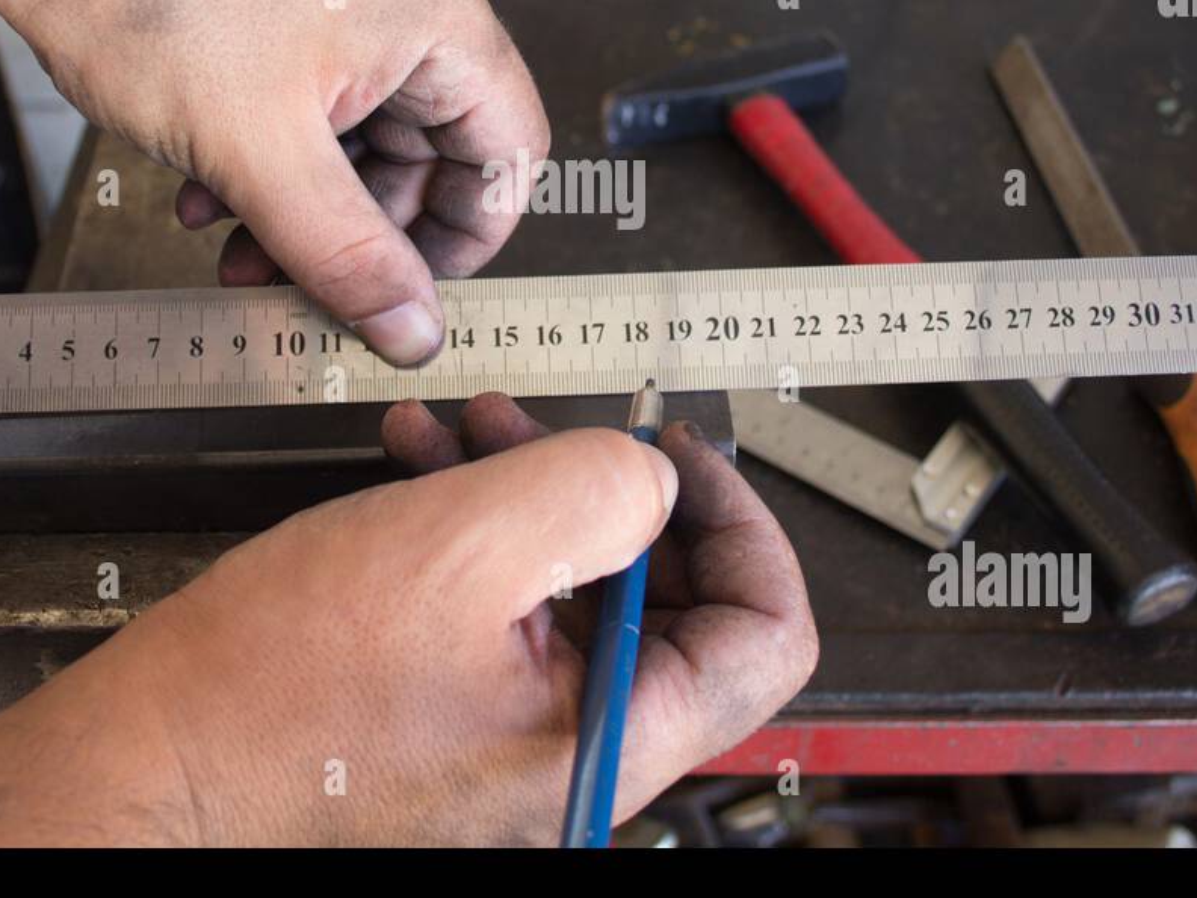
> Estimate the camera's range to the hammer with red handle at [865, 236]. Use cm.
60.1 cm
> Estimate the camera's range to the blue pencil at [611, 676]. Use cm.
39.5 cm
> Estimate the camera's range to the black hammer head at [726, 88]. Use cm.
64.5 cm
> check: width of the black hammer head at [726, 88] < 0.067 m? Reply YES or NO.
YES
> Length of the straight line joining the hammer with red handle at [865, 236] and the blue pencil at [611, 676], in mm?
248 mm
